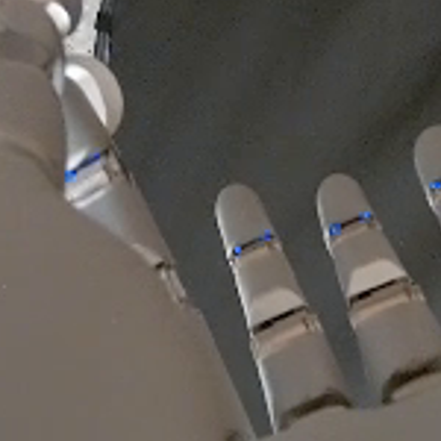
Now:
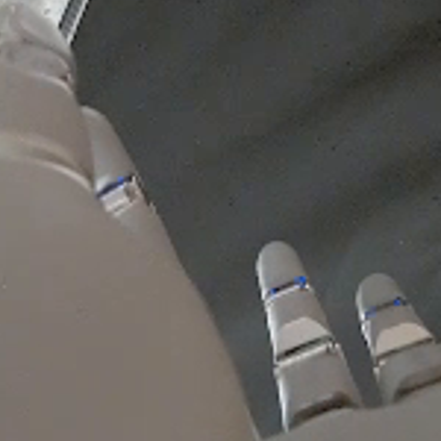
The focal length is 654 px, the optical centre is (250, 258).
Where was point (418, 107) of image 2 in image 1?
out of view
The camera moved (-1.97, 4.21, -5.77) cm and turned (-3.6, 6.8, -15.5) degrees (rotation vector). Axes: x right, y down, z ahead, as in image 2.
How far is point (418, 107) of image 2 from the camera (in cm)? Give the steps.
Same point in image 1: out of view, so can't triangulate
Depth ~ 59.5 cm
